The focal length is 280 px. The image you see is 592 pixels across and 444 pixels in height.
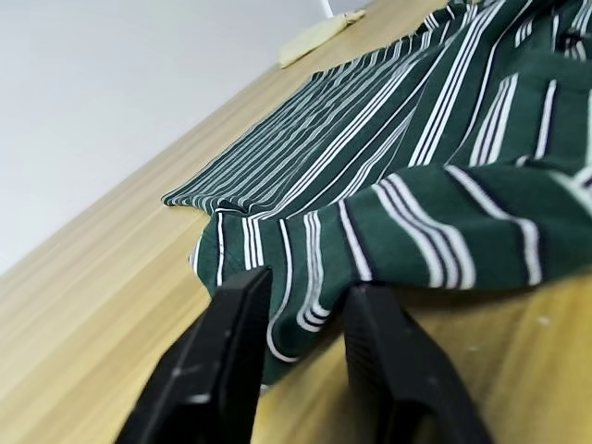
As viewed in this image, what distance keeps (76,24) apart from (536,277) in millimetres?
726

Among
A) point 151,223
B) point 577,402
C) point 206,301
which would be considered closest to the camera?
point 577,402

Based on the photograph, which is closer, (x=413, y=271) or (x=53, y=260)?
(x=413, y=271)

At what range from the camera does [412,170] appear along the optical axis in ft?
0.351

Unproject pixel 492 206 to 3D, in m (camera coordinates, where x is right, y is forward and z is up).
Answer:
(0.068, 0.100, 0.012)

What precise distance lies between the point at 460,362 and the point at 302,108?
36.9 centimetres

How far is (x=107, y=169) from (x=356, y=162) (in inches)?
21.96

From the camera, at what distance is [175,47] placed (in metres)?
0.593

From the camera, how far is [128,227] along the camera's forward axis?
359 millimetres

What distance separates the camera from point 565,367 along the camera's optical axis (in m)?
0.078

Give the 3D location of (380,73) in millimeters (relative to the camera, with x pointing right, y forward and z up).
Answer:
(91, 318, 189)

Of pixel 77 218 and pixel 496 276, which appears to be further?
pixel 77 218

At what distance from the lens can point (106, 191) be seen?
1.844 feet

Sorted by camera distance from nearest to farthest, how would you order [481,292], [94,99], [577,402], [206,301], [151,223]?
[577,402] < [481,292] < [206,301] < [151,223] < [94,99]

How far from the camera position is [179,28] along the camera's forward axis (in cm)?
59.1

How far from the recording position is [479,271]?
0.289 ft

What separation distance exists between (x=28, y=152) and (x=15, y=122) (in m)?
0.049

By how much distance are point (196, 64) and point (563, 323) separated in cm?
75.5

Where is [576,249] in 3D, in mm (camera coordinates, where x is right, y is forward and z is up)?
(89, 90, -3)

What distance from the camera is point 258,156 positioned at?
1.086 feet

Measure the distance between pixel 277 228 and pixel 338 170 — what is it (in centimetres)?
8.2

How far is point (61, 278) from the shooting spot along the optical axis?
0.326 metres

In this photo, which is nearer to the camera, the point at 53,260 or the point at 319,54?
the point at 53,260
